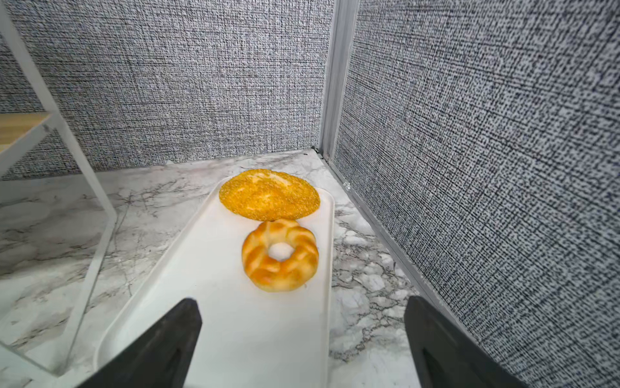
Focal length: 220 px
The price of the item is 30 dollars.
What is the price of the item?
The item costs 30 dollars.
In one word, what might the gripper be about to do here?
Grasping
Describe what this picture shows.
Two golden-brown bread-like items, one oval and one ring-shaped, sit on a white tray on a marble-patterned surface beside grey textured panels.
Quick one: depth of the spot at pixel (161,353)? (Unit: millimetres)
74mm
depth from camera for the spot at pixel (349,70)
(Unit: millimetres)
489mm
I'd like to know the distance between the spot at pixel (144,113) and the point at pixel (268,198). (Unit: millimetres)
323mm
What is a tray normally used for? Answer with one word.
Carrying
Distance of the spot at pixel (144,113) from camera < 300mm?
no
